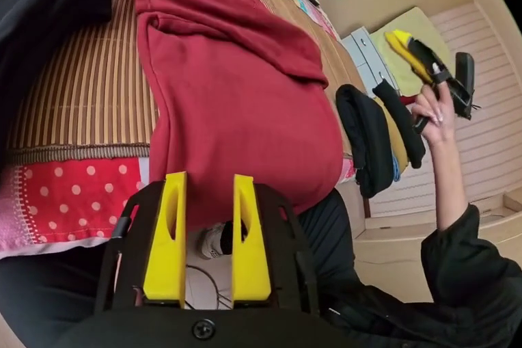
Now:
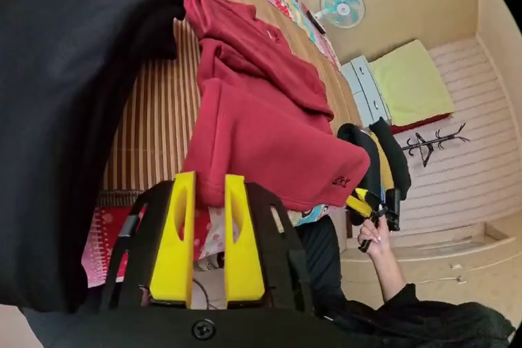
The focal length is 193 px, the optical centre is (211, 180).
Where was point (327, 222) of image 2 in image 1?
[334, 196]
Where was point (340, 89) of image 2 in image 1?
[339, 56]
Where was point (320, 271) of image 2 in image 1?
[327, 252]
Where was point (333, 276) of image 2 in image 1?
[344, 256]
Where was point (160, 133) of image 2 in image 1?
[88, 88]
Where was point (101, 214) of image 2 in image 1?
[24, 171]
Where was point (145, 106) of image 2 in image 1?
[76, 66]
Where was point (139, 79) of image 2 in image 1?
[74, 45]
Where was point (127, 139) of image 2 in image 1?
[54, 98]
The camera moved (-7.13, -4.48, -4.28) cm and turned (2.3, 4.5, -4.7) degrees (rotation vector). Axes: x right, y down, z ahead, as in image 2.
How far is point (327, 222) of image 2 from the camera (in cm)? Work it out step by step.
Same point in image 1: (334, 196)
Lens distortion: too large to triangulate
Depth ≈ 56.8 cm
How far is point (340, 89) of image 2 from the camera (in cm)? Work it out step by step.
Same point in image 1: (339, 56)
Lens distortion: too large to triangulate
Depth ≈ 87.6 cm
